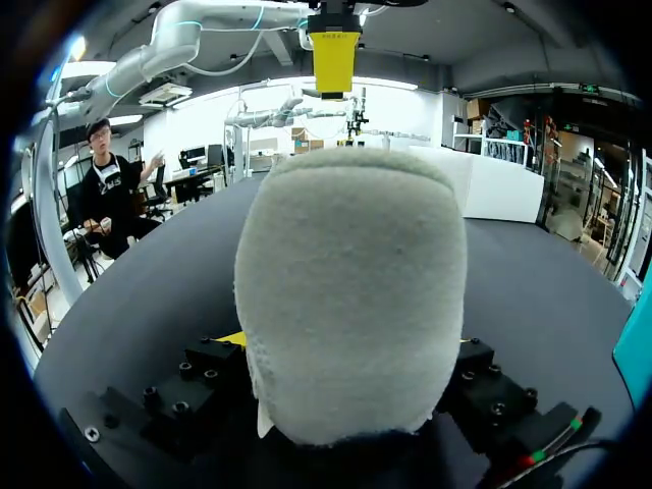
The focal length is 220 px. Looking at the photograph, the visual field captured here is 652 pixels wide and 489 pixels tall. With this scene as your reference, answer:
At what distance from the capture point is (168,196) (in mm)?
3392

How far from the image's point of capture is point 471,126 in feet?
11.705

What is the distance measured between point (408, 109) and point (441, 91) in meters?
1.089

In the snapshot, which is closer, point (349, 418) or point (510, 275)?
point (349, 418)

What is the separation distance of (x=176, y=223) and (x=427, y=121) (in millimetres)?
4986

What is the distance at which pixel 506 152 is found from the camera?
2.406 meters

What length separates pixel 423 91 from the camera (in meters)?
3.548

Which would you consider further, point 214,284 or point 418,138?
point 418,138

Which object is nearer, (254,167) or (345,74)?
(345,74)

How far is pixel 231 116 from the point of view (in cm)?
142.8

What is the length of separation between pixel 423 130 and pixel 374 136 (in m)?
1.301

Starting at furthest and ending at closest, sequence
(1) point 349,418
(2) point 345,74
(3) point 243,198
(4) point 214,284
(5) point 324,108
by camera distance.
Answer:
(5) point 324,108
(3) point 243,198
(4) point 214,284
(2) point 345,74
(1) point 349,418

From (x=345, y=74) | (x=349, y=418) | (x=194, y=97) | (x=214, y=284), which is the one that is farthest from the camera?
(x=194, y=97)

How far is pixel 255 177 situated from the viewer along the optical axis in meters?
0.857

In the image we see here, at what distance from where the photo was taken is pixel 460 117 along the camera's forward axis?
3.682 meters

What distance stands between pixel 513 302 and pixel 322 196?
0.766 ft

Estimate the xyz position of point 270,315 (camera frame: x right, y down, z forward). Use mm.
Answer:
(-19, 17, 54)

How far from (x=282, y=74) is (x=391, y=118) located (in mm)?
2557

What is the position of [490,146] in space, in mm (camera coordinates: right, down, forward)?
(2646, -1853, 2778)

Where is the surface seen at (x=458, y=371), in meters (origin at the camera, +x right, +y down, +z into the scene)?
(0.044, 0.046, 0.062)

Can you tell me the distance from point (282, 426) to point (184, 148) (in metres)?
5.699

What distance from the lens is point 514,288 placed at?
189mm

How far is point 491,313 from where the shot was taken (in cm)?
16.1
